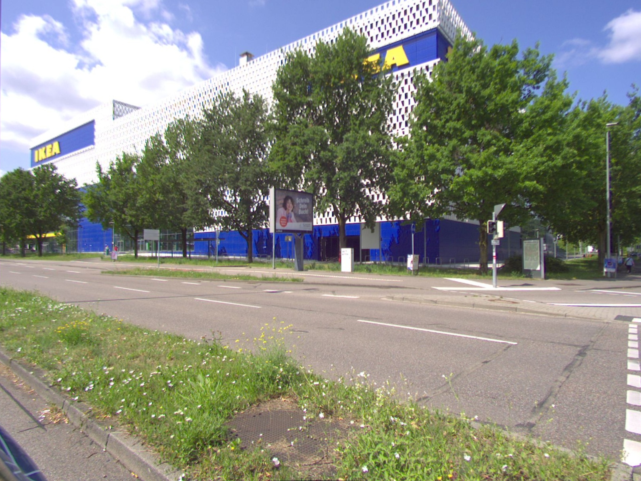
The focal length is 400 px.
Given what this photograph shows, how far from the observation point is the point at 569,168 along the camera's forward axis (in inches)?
936

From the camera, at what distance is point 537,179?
74.6 ft

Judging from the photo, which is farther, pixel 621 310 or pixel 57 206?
pixel 57 206

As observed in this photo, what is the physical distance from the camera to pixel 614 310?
10.4m

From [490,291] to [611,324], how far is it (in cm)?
1025

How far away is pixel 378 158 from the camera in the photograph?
27718mm

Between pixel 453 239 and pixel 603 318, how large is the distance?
3803 centimetres

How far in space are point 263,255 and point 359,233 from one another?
16.3 metres

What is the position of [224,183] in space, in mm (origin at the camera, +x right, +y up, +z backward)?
(-8789, 5065, -36515)

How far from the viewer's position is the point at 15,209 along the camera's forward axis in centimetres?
6379

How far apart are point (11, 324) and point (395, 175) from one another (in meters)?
26.2

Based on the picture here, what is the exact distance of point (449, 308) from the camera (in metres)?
10.4

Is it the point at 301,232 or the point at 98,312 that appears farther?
the point at 301,232

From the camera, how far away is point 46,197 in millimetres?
63324

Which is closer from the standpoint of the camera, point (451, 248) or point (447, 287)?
point (447, 287)

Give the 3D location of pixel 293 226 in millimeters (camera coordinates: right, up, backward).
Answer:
(-1802, 924, -27015)

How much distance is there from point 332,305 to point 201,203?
2732 centimetres

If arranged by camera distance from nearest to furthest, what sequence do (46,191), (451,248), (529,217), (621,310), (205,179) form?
1. (621,310)
2. (529,217)
3. (205,179)
4. (451,248)
5. (46,191)

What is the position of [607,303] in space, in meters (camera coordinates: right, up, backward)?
(8.86, -1.88, -12.43)

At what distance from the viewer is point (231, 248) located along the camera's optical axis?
6123cm

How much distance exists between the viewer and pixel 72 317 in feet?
25.7

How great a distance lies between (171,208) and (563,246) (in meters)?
43.1

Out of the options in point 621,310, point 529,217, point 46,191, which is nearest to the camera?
point 621,310
